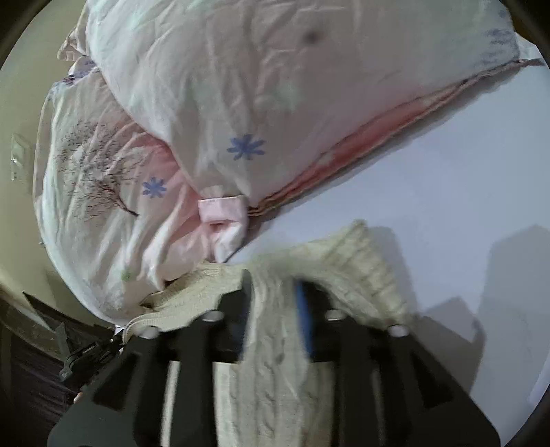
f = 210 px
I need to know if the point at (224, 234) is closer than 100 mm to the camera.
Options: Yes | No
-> No
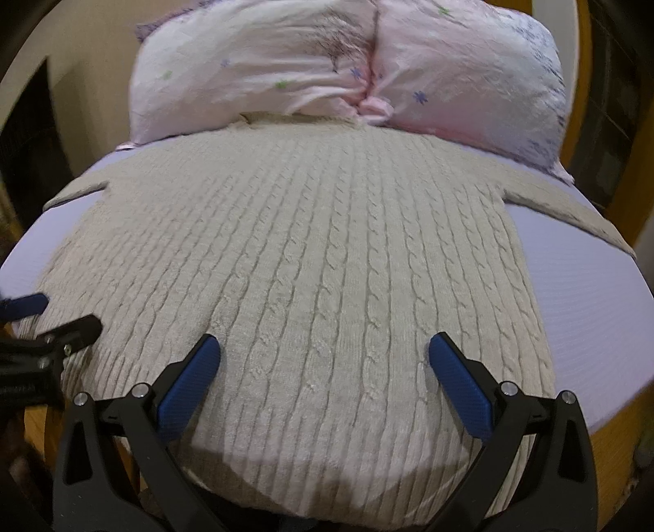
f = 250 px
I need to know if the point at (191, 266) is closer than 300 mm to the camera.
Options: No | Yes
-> Yes
